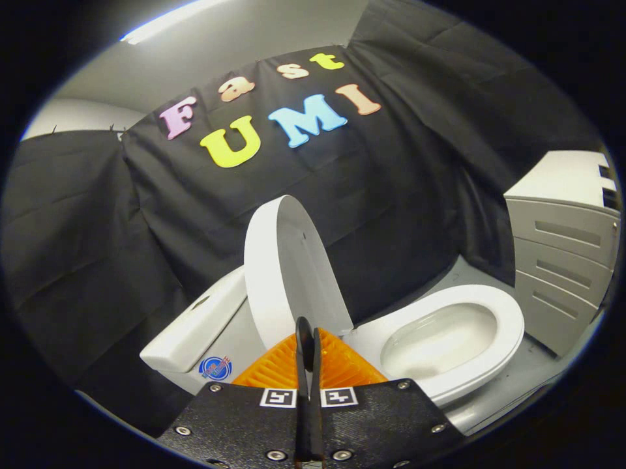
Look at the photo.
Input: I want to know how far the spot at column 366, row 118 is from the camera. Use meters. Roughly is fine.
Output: The depth is 1.00 m.
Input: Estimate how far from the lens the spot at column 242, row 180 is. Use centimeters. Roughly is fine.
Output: Roughly 97 cm.
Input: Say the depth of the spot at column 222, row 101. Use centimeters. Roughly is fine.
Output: Roughly 93 cm from the viewpoint.
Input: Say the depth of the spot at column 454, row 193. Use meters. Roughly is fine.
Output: 1.00 m from the camera.
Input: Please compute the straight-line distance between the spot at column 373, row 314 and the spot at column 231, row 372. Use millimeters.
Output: That's roughly 1000 mm.
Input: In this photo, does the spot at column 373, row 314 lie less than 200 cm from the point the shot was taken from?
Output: yes
